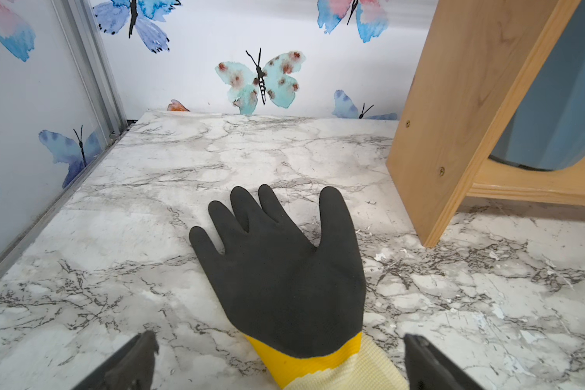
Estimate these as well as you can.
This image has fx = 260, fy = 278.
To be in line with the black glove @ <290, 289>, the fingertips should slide ten millimetres right.
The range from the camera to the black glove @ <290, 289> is two hundred five millimetres.
